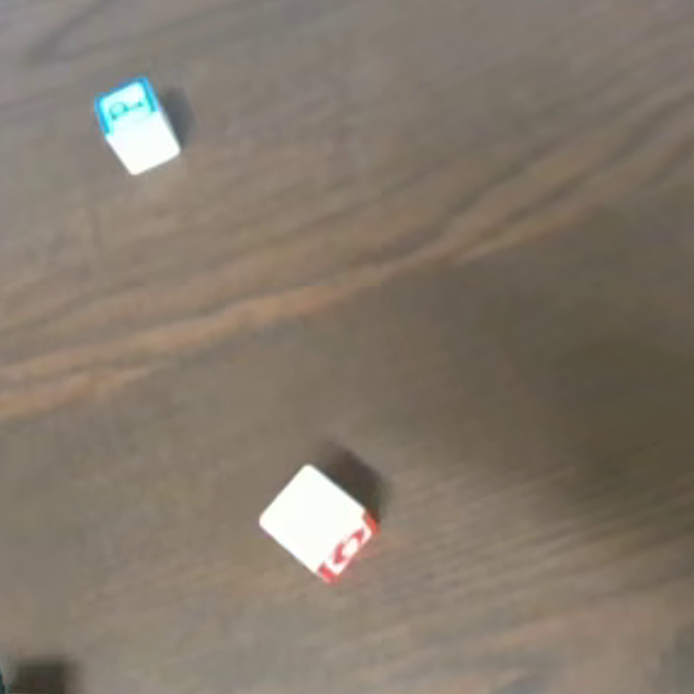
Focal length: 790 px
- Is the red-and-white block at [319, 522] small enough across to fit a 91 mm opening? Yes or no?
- yes
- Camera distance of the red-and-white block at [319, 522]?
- 0.298 m
